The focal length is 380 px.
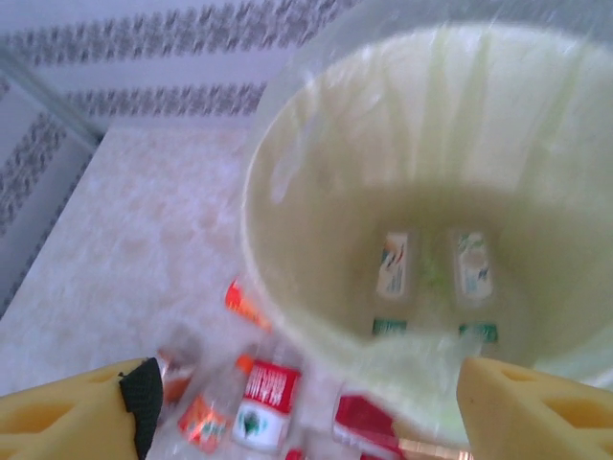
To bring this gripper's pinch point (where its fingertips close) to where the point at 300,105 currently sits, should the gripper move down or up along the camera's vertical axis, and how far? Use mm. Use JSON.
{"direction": "up", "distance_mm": 134}

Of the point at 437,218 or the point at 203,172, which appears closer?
the point at 437,218

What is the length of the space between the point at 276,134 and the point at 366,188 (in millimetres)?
155

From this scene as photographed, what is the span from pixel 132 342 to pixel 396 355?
51.9 centimetres

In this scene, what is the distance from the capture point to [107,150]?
0.809 metres

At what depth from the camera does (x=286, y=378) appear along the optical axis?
439 mm

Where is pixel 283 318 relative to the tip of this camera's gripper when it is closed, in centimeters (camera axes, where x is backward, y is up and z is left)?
(-11.6, -1.1, 1.3)

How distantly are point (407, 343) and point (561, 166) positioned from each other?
9.12 inches

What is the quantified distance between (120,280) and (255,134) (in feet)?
1.576

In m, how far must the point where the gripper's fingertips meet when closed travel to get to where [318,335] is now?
0.107

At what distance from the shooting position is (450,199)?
1.413ft

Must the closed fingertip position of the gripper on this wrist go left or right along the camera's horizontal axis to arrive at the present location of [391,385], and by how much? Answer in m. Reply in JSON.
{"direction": "right", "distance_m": 0.040}

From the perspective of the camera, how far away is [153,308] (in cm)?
59.7

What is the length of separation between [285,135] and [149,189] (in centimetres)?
51.5

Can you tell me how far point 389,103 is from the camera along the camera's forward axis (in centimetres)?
33.4

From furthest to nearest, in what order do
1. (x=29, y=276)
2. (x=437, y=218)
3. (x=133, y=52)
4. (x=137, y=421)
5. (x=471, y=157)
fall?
(x=29, y=276)
(x=133, y=52)
(x=437, y=218)
(x=471, y=157)
(x=137, y=421)

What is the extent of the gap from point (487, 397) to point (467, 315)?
39.2 cm

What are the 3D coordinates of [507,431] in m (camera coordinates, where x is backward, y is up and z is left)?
(-0.072, -0.038, -0.039)

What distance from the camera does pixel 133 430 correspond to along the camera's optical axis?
0.081 metres

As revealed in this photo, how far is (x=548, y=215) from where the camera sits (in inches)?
13.55

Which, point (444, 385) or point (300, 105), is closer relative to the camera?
point (444, 385)

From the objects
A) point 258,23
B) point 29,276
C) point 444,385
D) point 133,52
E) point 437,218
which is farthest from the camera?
point 29,276

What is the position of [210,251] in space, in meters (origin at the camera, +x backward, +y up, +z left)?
(-0.616, -0.029, 0.158)

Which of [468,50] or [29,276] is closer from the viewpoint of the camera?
[468,50]

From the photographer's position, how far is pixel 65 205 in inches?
32.32

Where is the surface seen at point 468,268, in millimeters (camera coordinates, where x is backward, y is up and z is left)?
(-430, -40, -186)

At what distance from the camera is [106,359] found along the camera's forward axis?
0.579 meters
